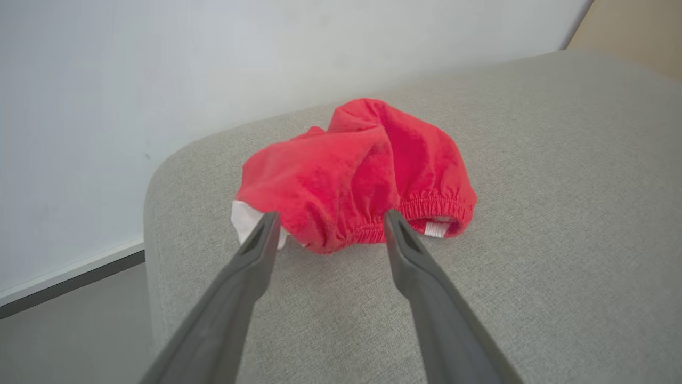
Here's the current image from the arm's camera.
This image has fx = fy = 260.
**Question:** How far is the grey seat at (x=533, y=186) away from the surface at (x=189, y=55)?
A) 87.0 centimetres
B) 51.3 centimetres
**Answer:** B

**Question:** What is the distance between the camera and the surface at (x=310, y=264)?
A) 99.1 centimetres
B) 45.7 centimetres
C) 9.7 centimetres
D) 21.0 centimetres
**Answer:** D

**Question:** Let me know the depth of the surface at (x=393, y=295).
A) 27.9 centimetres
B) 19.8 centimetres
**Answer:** B

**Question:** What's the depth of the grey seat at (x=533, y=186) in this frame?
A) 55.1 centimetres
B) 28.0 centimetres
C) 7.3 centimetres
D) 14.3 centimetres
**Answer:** B

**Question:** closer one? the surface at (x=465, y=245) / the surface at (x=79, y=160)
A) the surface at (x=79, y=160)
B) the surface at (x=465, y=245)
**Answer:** B

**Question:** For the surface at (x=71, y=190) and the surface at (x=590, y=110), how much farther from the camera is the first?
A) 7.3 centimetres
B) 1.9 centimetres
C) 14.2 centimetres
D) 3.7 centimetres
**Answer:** A

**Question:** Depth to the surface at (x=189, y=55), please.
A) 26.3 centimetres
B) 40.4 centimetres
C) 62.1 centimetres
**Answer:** B

